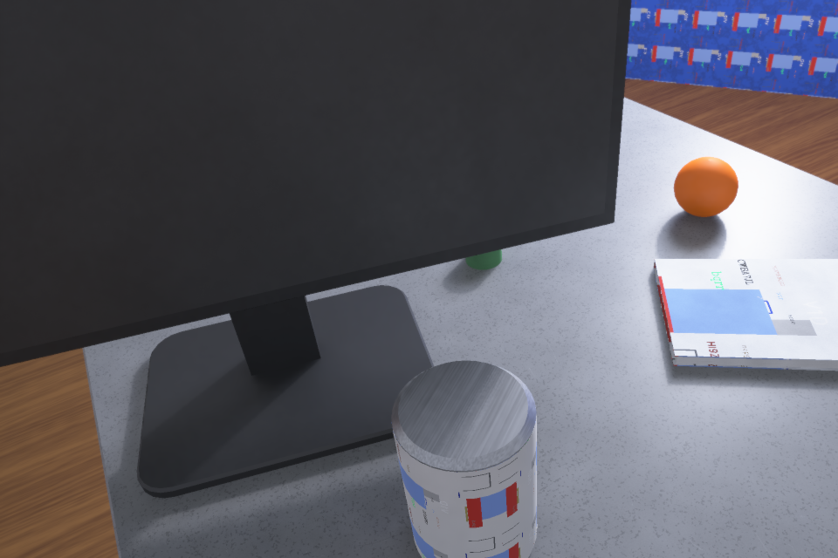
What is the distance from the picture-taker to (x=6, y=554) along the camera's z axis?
1.42 metres

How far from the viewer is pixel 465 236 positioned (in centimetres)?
48.5

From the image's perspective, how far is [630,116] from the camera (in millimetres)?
844

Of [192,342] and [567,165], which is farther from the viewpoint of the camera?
[192,342]

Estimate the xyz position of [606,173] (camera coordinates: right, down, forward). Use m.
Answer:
(0.135, -0.076, 0.484)

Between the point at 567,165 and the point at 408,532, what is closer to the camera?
the point at 408,532

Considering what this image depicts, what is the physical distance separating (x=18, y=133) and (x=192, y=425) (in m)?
0.23

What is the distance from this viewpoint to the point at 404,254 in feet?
1.58

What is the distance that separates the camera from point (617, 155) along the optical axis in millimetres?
478

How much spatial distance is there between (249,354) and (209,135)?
181 mm

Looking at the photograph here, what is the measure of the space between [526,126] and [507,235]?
3.33 inches

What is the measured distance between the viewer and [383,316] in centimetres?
56.3

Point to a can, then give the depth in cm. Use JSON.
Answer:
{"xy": [468, 460], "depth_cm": 31.4}

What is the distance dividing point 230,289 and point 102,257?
82 mm

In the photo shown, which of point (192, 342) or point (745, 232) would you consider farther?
point (745, 232)

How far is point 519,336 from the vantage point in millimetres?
540

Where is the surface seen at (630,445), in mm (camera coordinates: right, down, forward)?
(140, 110, 443)

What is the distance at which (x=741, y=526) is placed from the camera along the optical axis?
1.279 ft
